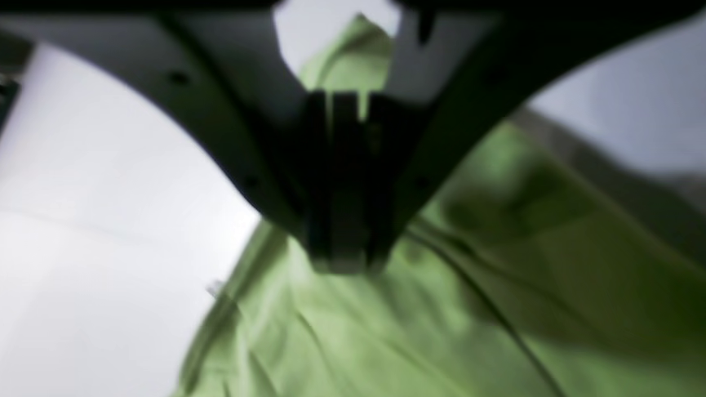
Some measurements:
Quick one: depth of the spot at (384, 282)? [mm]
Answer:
145 mm
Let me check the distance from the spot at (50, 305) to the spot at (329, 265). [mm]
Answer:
367 mm
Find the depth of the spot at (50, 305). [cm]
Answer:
36.4 cm
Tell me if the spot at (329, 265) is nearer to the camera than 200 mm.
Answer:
yes
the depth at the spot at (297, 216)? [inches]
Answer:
3.8 in
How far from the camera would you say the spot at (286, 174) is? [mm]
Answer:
85 mm
